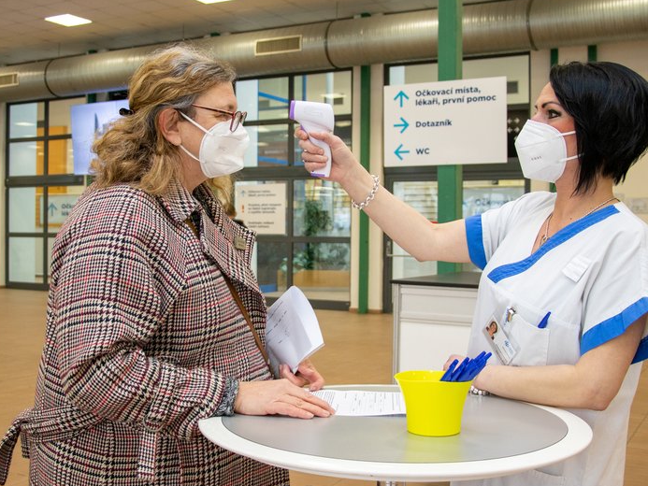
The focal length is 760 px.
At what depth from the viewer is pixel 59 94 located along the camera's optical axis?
12.1 m

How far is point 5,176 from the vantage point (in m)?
14.7

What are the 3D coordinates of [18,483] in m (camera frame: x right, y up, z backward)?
(-1.53, -1.20, -3.77)

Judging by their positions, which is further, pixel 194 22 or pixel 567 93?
pixel 194 22

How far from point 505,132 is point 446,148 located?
38cm

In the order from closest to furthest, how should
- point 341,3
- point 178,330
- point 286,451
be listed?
point 286,451
point 178,330
point 341,3

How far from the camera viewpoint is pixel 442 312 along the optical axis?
3633 millimetres

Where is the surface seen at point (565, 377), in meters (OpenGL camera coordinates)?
(0.46, -0.25, -1.46)

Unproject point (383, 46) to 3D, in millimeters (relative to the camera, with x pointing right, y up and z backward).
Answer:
(735, 2421, -9287)

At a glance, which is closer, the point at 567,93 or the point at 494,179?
the point at 567,93

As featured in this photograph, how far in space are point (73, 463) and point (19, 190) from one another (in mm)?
14438

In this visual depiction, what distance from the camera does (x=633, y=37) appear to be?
8408 millimetres

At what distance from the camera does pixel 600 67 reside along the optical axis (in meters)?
1.55

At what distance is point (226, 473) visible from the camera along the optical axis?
57.8 inches

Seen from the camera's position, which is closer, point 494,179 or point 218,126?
point 218,126

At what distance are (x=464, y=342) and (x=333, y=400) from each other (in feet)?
7.12

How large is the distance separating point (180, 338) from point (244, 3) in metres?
9.24

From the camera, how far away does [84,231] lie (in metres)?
1.30

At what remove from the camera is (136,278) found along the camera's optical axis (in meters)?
1.27

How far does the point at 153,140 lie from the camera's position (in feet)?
5.07

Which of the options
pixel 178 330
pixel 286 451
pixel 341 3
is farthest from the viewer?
pixel 341 3

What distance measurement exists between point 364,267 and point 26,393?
19.9 ft

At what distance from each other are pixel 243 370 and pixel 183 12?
9.75m
